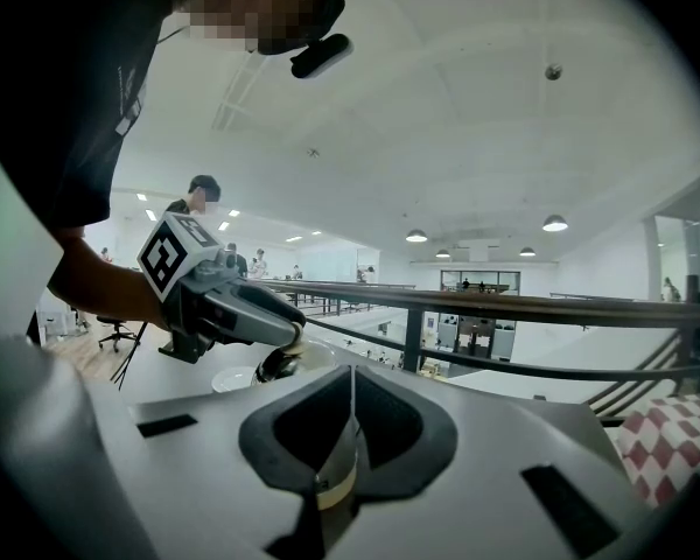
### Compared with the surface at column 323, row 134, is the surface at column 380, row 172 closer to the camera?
no

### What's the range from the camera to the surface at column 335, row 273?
5.89 meters

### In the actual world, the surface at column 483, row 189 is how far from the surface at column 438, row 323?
5.66 meters

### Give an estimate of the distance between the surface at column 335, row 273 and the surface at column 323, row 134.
4.09 meters

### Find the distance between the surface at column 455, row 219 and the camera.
4.65 meters

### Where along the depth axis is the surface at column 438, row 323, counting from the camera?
7.10 meters

